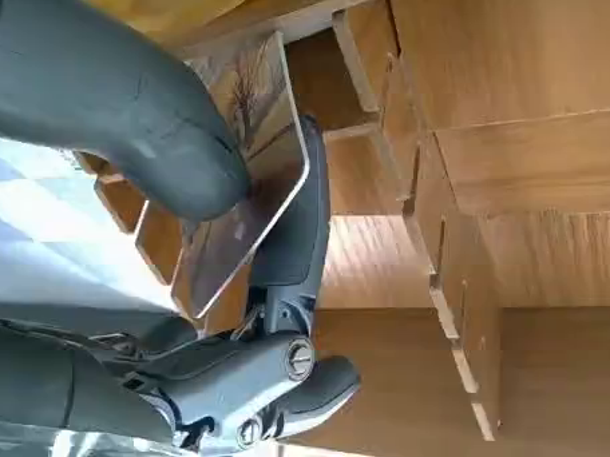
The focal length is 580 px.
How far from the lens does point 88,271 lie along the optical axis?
316.3cm

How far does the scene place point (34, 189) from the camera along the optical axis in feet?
7.673

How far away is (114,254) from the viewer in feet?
9.367

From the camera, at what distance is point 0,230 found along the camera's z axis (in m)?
2.794
